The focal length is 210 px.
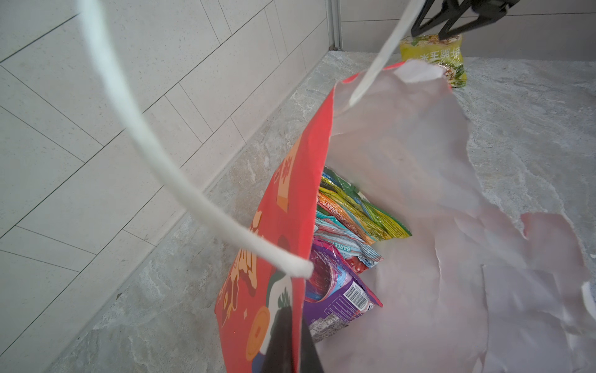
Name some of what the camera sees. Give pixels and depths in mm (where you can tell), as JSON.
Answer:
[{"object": "snacks", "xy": [348, 222], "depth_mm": 311}, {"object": "purple packet", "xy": [338, 300], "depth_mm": 263}, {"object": "cord handle", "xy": [145, 138]}]

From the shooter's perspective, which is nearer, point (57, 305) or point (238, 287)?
point (238, 287)

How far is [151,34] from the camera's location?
0.363 meters

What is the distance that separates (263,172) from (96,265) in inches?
14.87

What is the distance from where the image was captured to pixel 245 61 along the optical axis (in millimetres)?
517

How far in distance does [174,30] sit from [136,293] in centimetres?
48.2

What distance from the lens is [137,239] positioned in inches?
18.03

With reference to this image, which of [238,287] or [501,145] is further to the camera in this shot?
[501,145]

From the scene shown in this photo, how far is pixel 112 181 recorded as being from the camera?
38.9 centimetres

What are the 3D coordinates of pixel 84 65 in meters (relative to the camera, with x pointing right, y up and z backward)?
(-0.307, 0.188, -0.315)

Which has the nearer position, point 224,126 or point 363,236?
point 363,236

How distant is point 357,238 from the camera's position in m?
0.307

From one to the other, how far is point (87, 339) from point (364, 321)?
1.694 ft

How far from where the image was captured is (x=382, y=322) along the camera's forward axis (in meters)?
0.282

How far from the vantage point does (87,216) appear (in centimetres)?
37.7

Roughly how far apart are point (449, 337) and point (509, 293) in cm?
9.3

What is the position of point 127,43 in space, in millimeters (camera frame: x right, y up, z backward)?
(-265, 238, -343)

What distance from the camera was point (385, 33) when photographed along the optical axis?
2.098 ft
